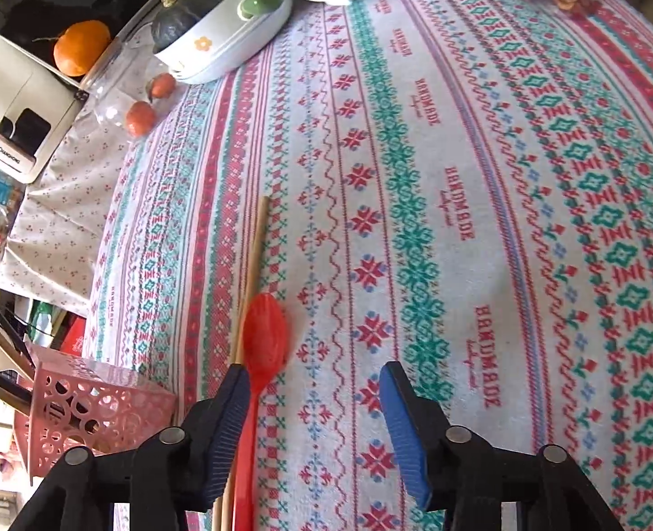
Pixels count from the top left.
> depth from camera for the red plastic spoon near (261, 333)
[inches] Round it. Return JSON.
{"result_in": 7}
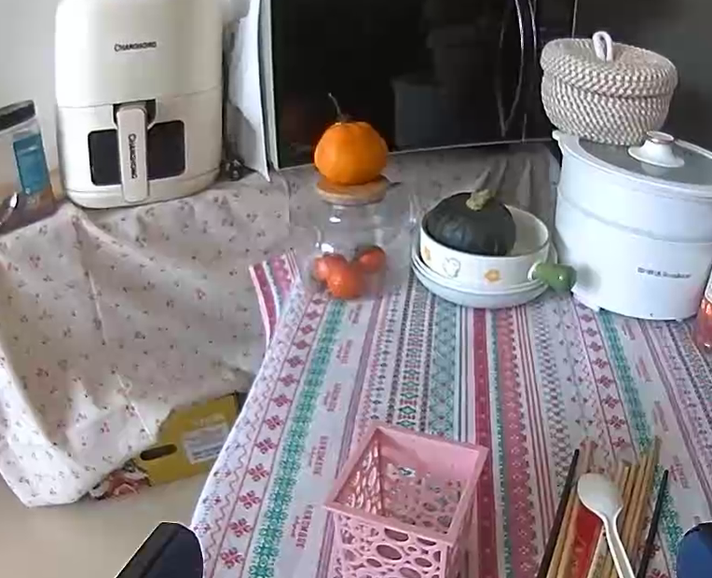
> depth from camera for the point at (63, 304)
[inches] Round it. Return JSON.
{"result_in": 28}
